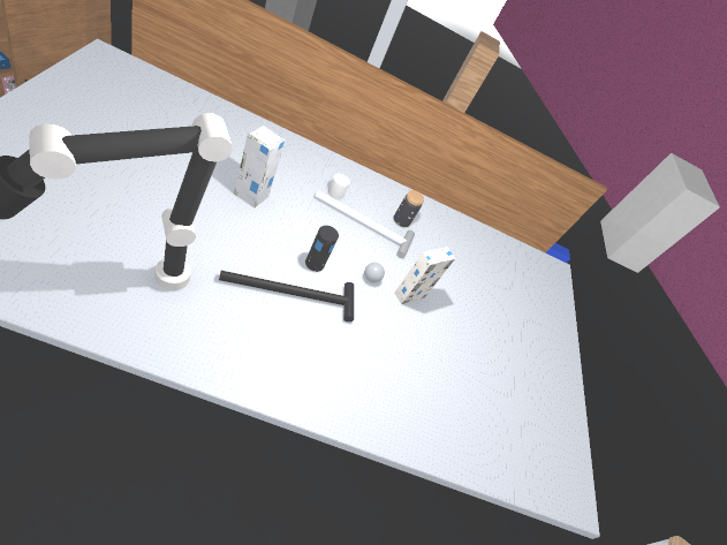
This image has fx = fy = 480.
> If I'm looking through this camera, how far away is the hammer @ column 370, row 224?
Looks like 146 centimetres.
> the box @ column 258, row 166 or the point at column 189, row 346 nearer to camera
Going with the point at column 189, row 346.
> Camera distance of the point at column 287, row 530?
Close to 170 centimetres.
